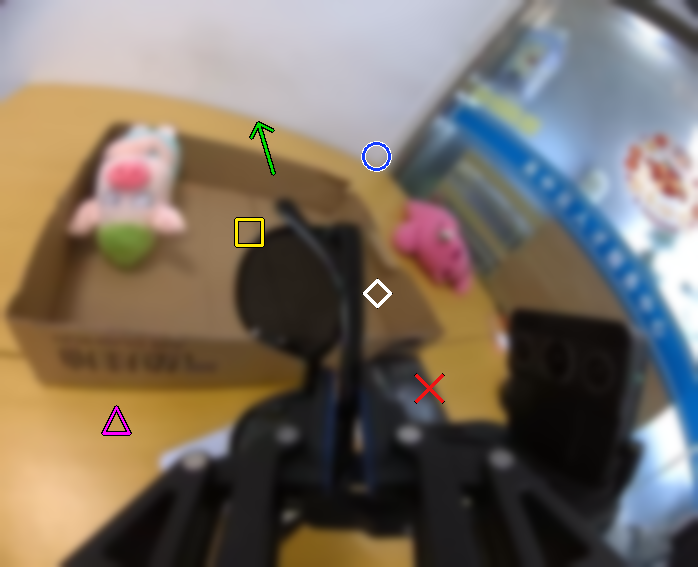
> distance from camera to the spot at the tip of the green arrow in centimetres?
approximately 79.8 centimetres
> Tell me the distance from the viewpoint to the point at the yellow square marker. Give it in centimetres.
approximately 41.9 centimetres
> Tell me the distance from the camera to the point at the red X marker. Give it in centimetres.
approximately 34.9 centimetres
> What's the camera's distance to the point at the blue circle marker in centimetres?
approximately 113.8 centimetres
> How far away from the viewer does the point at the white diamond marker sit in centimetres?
approximately 47.5 centimetres
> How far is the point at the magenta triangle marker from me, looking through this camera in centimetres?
approximately 16.9 centimetres
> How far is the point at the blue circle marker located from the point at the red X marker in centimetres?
approximately 101.8 centimetres
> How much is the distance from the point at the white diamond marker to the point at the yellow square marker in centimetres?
approximately 21.7 centimetres
